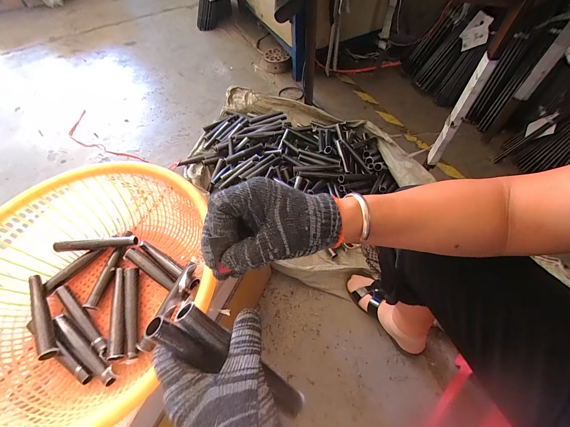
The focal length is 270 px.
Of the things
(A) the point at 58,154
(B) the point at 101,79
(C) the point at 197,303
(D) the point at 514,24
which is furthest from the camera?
(B) the point at 101,79

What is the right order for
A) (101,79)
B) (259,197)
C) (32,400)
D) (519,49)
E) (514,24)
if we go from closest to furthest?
(259,197) → (32,400) → (514,24) → (519,49) → (101,79)

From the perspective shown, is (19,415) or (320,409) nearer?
(19,415)

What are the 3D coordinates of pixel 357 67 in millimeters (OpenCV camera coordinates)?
(355, -720, 1317)

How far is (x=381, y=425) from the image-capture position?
58.3 cm

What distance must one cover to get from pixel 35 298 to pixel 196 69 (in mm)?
1301

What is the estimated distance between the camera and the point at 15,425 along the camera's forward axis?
0.32 meters

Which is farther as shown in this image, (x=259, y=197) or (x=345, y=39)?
(x=345, y=39)

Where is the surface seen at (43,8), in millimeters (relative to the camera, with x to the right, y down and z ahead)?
(-1643, -1400, 1817)

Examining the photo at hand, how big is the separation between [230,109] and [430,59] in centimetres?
90.2

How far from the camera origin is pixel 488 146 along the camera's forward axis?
3.282 ft

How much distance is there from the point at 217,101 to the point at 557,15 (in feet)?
3.72

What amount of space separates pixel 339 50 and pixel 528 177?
1230 millimetres

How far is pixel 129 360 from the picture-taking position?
0.41m

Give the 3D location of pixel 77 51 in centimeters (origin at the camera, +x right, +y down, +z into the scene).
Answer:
(-117.5, -91.8, 151.0)

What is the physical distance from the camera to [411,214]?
10.78 inches

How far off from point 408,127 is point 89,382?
4.128 ft

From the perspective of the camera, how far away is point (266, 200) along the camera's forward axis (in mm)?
229

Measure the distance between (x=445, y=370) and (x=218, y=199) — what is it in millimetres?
709

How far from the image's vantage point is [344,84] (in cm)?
125.4

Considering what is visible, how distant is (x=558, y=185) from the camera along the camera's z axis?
0.801ft

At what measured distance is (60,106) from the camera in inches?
49.53

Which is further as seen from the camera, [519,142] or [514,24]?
[519,142]
